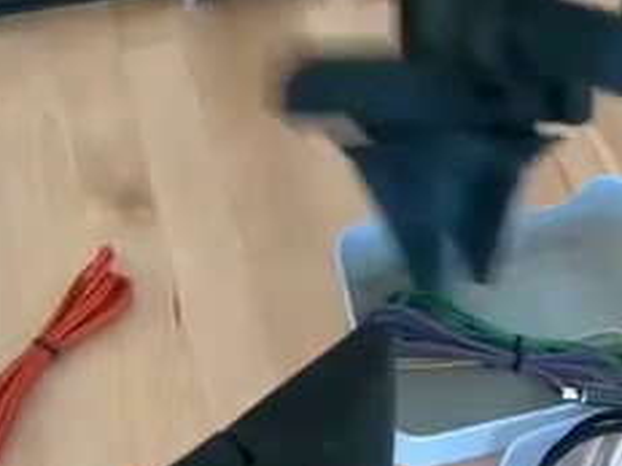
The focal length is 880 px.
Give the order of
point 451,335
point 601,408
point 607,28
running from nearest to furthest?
point 607,28 < point 601,408 < point 451,335

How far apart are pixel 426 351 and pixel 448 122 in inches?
10.25

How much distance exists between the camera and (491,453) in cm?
52.4

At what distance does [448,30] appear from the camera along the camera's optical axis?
1.082 ft

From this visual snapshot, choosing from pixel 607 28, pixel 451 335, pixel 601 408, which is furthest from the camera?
pixel 451 335

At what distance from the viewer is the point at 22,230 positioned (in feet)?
2.024

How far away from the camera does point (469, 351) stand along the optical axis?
1.792 feet

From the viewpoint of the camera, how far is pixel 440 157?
32.9 centimetres

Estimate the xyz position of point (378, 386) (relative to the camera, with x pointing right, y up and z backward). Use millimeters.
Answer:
(7, -15, -88)

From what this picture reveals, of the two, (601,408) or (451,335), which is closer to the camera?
(601,408)

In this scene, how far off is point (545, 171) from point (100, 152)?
32.0cm

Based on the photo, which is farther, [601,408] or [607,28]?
[601,408]

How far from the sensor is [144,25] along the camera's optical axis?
715 millimetres

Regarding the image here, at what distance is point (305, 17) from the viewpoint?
718mm

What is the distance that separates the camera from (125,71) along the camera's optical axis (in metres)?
0.689

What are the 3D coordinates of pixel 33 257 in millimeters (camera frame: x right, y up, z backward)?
(-176, -15, -606)

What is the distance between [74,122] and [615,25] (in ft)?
1.439

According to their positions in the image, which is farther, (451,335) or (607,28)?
(451,335)

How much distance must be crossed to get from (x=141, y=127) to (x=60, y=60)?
0.304 ft

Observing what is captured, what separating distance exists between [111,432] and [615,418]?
0.292 meters

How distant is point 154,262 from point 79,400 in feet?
0.329

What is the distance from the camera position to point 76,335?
56.7cm

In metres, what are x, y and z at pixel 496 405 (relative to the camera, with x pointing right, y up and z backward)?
(0.117, -0.107, -0.538)
